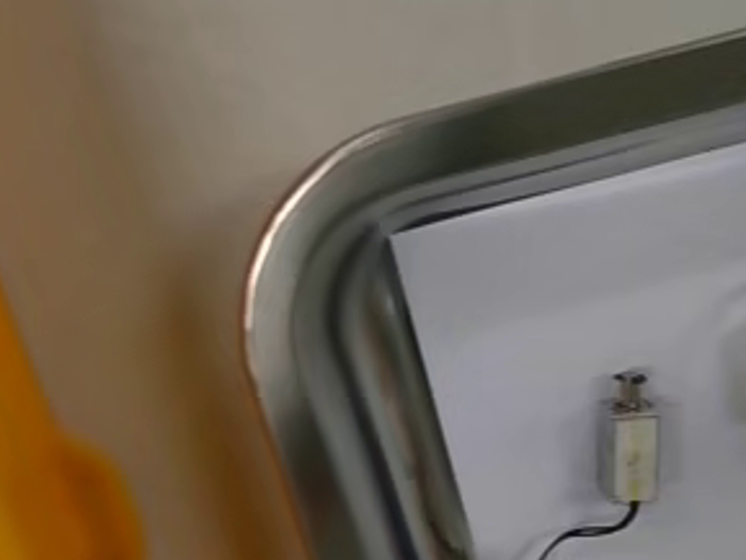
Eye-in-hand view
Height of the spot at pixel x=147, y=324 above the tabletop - 0 centimeters.
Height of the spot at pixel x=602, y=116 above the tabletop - 3 centimeters.
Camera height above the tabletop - 21 centimeters.
